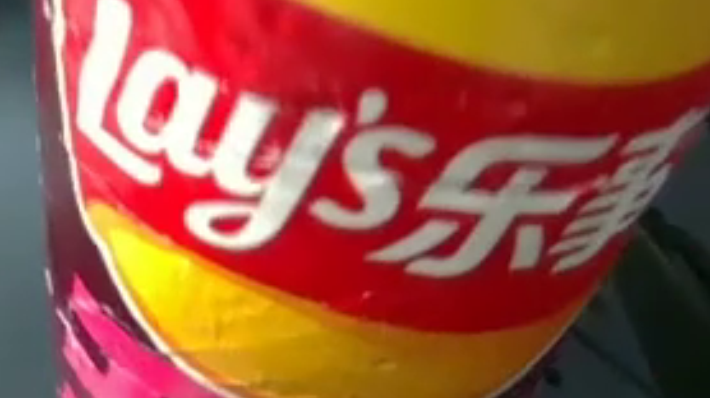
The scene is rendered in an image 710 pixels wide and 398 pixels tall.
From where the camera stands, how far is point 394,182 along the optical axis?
0.06m

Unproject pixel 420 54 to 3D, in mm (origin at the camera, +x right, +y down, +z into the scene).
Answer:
(3, -8, 49)

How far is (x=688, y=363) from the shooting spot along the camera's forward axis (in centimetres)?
10.3

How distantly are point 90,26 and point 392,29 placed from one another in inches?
0.82

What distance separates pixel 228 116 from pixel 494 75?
0.02m

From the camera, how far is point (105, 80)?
0.185 feet

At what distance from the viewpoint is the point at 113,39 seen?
5.4 cm

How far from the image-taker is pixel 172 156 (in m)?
0.06

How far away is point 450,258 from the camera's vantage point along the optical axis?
0.06 metres

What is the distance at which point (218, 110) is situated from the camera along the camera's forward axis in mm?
53

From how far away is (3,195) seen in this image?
280 mm

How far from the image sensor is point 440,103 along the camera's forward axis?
0.168ft

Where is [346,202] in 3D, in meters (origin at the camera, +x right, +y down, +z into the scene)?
(-0.001, 0.000, 0.056)

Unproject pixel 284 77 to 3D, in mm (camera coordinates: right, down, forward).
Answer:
(-4, -7, 51)
